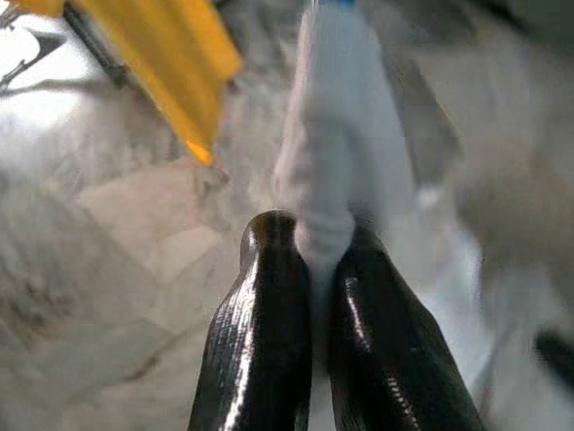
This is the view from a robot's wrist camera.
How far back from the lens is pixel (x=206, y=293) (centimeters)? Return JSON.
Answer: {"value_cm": 84}
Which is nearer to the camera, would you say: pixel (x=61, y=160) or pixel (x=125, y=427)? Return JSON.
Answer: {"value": "pixel (x=125, y=427)"}
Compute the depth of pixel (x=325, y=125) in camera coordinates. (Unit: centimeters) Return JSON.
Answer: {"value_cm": 7}
